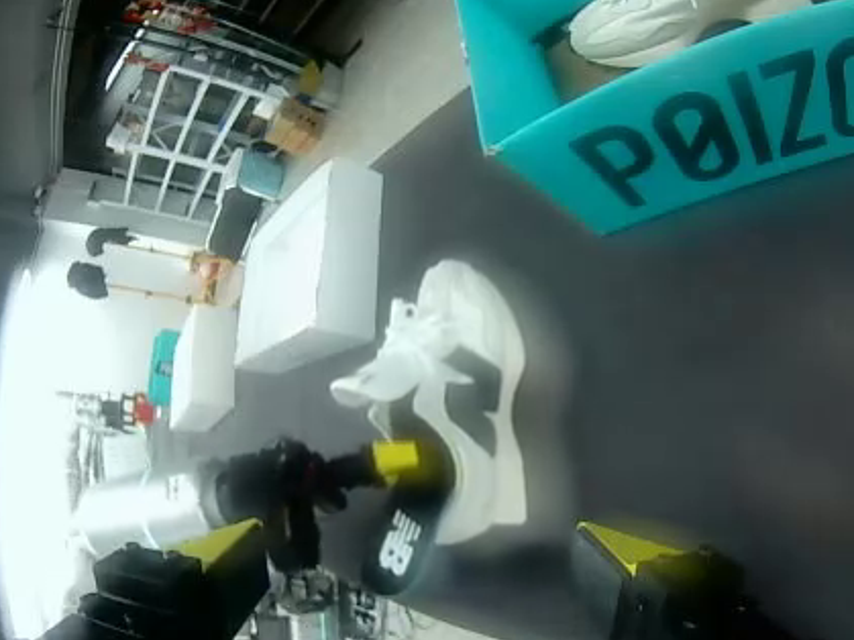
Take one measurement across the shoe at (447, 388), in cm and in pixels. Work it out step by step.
True span ≈ 22.5 cm
Edges: (392, 310), (525, 498)
Span in pixels = √((525 − 392)² + (498 − 310)²) = 230 px
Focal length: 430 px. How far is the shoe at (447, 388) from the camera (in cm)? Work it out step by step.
Depth = focal length × true span / span in pixels = 430 × 22.5 / 230 = 42.1 cm
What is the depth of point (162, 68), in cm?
209.6
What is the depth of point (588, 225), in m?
0.34
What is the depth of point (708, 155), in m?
0.23
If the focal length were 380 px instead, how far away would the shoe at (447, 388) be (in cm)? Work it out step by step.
Depth = focal length × true span / span in pixels = 380 × 22.5 / 230 = 37.2 cm
